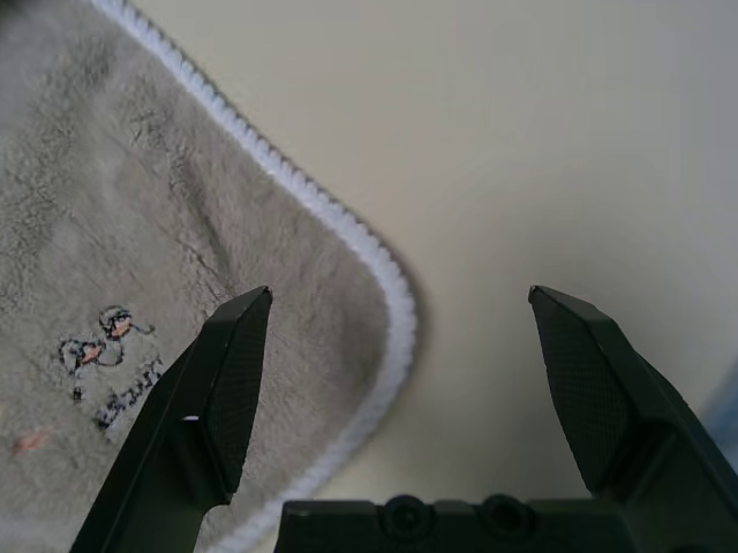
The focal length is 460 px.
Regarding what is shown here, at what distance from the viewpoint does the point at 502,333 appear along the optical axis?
0.183 m

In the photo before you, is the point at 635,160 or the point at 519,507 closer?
the point at 519,507

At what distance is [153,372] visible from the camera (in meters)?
0.179

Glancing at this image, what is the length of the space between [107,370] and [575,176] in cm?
20.0

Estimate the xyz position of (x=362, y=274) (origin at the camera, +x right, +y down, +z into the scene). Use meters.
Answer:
(0.000, -0.001, 0.183)

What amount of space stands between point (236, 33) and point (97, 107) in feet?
0.209

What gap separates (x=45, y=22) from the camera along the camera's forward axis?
0.177m

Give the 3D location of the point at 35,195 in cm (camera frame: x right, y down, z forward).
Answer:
(-13.1, -3.2, 18.0)

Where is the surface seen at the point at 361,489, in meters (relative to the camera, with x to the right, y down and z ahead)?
(-0.001, 0.089, 0.190)

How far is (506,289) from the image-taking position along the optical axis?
18.2 cm

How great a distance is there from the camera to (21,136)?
0.590 ft

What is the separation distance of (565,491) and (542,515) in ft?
0.495

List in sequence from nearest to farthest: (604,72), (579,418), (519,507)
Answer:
(519,507) → (579,418) → (604,72)

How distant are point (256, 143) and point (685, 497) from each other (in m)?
0.169

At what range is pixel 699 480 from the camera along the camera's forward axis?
0.227ft

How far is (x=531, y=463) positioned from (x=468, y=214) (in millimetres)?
106

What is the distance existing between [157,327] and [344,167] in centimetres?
9.8

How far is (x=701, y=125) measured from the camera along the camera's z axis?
0.580ft

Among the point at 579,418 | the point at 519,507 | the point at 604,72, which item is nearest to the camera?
the point at 519,507

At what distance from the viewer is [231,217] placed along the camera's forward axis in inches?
7.10

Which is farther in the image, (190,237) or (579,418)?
(190,237)

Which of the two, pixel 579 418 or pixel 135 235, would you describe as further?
pixel 135 235

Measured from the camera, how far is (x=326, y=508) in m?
0.062
